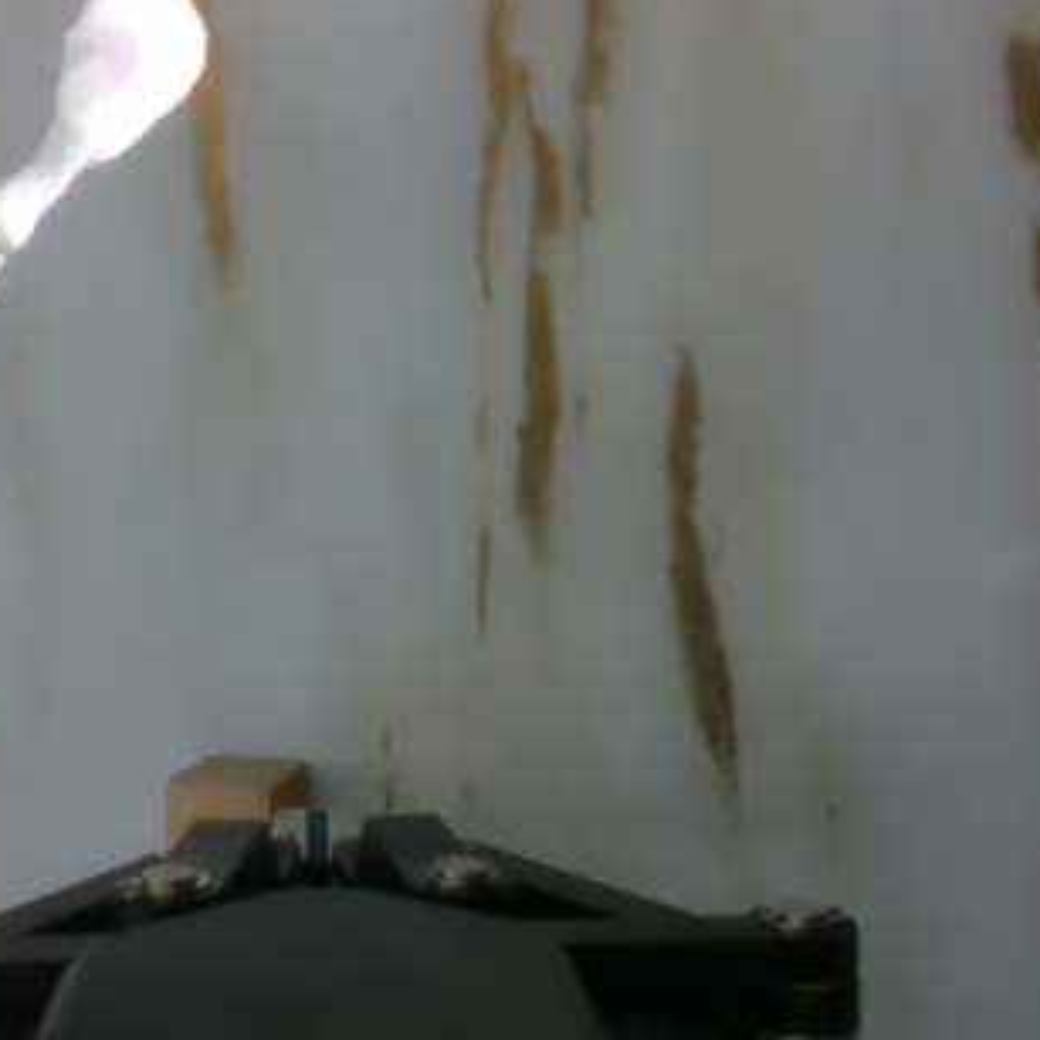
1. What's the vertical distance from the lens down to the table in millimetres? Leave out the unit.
260
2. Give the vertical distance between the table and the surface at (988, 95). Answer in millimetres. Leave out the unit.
0
